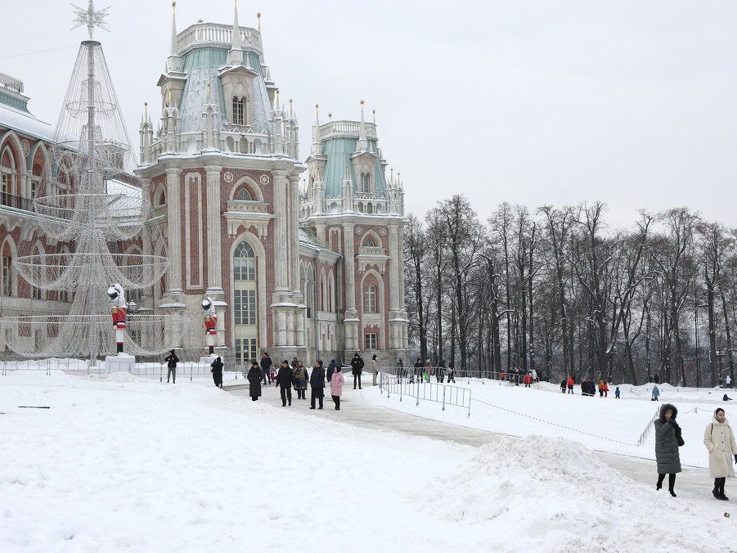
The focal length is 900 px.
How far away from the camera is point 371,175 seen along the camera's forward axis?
219 feet

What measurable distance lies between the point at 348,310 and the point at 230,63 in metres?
20.8

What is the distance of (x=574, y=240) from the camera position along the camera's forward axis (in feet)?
200

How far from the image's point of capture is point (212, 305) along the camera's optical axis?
41.5m

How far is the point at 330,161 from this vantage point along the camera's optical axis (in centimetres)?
6727

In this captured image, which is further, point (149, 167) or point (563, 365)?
point (563, 365)

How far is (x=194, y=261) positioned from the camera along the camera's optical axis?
47910 millimetres

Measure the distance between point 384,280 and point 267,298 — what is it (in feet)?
55.6

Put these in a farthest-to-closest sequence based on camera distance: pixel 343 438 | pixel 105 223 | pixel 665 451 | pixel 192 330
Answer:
pixel 192 330, pixel 105 223, pixel 343 438, pixel 665 451

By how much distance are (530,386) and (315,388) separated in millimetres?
25322

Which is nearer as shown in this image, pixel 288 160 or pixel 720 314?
pixel 288 160

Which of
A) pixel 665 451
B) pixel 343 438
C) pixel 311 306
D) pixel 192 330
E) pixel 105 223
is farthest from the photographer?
pixel 311 306

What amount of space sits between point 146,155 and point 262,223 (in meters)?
8.18

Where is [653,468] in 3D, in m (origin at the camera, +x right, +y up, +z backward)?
(5.19, -3.49, -16.33)

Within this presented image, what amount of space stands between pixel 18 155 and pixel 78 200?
1250cm

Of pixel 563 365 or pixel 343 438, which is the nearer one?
pixel 343 438

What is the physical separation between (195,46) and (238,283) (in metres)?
13.8

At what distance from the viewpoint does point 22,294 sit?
4551 centimetres

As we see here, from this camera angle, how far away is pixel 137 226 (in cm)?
4424

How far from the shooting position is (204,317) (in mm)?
46291

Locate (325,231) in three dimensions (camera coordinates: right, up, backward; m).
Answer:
(-3.11, 3.31, -65.45)

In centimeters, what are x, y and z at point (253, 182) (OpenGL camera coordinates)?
(-633, 517, -4948)

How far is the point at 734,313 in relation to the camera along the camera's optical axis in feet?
206
